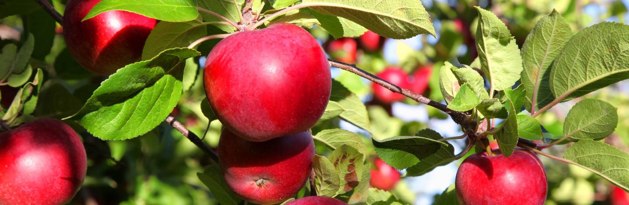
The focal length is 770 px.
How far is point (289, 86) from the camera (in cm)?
43.5
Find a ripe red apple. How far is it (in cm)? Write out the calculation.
Location: (267, 81)
Edges: (205, 90), (330, 75)
Span in the image = sqrt((330 - 205)^2 + (90 - 75)^2) = 126 px
Real span ≈ 7.2 cm
Distance from the camera = focal length * real span / span in the image = 770 * 7.2 / 126 = 44.0 cm
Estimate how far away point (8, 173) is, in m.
0.515
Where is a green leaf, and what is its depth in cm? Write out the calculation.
Location: (136, 97)
Edges: (88, 130), (197, 52)
Span in the image = sqrt((197 - 88)^2 + (130 - 52)^2) = 134 px
Real span ≈ 8.1 cm
Distance from the camera = focal length * real span / span in the image = 770 * 8.1 / 134 = 46.5 cm
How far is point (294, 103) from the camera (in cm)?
43.8
